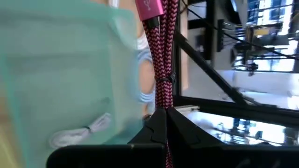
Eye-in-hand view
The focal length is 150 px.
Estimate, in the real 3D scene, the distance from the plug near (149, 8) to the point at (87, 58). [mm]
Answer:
~204 millimeters
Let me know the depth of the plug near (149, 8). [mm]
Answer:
~91 millimeters
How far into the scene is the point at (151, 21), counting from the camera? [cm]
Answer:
~9.3 centimeters
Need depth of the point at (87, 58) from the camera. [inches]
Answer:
~10.3 inches
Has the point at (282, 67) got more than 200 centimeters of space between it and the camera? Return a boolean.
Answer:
true
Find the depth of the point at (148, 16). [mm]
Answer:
~92 millimeters
